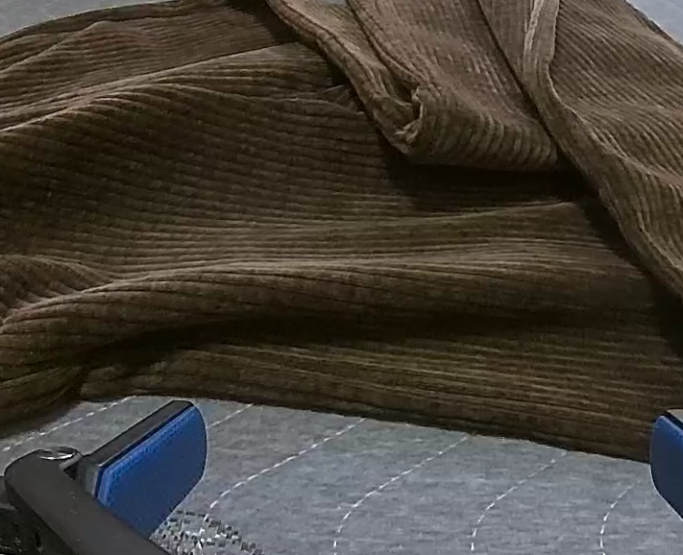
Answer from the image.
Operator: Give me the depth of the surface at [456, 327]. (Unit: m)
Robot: Approximately 0.331 m
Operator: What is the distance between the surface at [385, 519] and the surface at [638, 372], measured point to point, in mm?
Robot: Approximately 138 mm
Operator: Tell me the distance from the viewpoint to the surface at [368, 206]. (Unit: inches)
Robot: Approximately 15.8 in
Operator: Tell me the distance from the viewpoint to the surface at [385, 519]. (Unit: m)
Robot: Approximately 0.279 m
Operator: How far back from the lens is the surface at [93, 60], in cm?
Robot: Approximately 49.2 cm
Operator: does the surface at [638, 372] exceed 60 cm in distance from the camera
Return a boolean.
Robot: False
